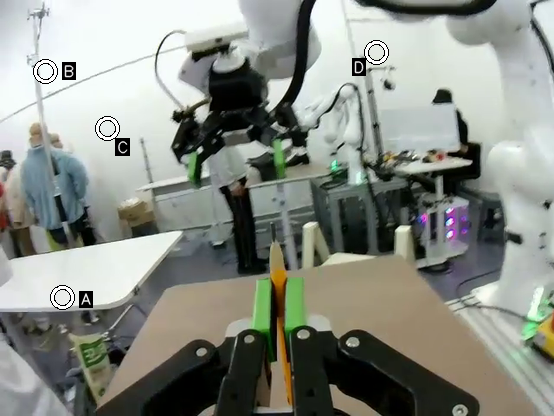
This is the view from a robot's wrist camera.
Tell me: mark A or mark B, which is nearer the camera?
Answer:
mark A
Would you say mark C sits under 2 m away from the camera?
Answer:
no
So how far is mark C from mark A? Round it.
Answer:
3.8 m
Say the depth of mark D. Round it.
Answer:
3.5 m
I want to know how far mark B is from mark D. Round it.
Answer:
4.8 m
